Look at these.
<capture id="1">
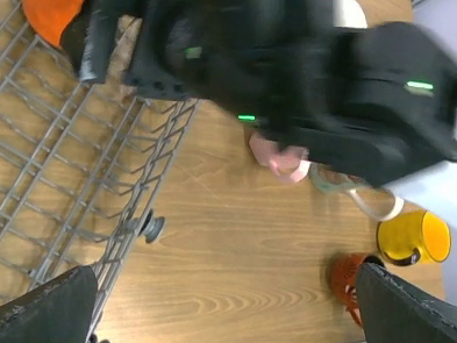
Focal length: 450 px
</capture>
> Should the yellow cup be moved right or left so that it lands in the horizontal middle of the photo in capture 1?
left
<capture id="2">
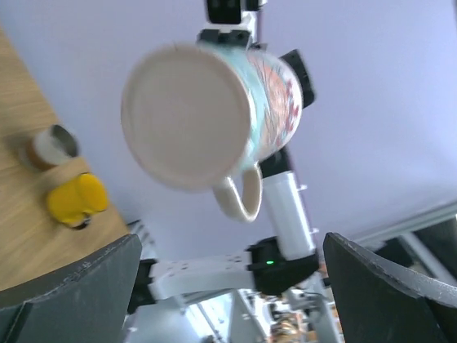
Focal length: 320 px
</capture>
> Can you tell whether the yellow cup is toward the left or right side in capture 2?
left
